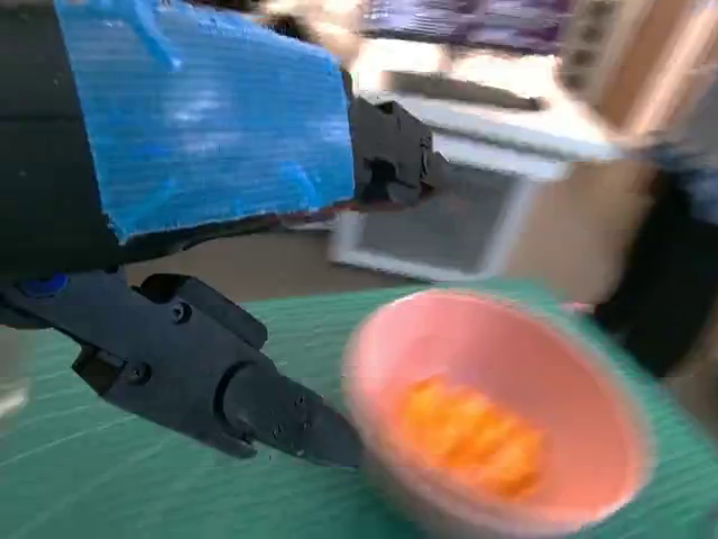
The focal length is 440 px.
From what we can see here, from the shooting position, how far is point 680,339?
49.69 inches

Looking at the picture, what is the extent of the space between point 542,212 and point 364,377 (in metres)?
2.42

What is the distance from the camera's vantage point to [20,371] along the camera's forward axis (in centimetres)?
35.1

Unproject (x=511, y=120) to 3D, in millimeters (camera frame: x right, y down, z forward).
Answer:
(390, -385, 1113)

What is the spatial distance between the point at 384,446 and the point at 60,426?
0.24 metres

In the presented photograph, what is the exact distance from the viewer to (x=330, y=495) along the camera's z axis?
314 millimetres

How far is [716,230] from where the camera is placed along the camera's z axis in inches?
42.85

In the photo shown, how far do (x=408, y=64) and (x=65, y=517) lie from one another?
1.39 meters

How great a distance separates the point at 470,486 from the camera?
0.23 m

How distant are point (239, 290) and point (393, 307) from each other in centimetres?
136.1

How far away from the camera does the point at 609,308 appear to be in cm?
152.6

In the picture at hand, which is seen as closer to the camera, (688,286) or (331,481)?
(331,481)

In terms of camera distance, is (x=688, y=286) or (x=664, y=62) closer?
(x=688, y=286)

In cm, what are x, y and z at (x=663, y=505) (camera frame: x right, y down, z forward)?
(24.8, 18.9, 35.3)

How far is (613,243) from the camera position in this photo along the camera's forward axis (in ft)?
7.50

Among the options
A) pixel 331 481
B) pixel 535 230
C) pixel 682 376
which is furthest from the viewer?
pixel 535 230

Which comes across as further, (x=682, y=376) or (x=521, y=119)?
(x=682, y=376)

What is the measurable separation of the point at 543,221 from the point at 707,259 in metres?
1.27

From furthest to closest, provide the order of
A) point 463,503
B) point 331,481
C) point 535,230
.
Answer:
point 535,230
point 331,481
point 463,503

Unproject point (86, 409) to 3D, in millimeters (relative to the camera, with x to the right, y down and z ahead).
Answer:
(-208, 105, 335)

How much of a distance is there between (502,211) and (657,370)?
0.69 metres

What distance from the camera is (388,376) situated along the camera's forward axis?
1.120 feet

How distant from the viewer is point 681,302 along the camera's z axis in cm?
121.4
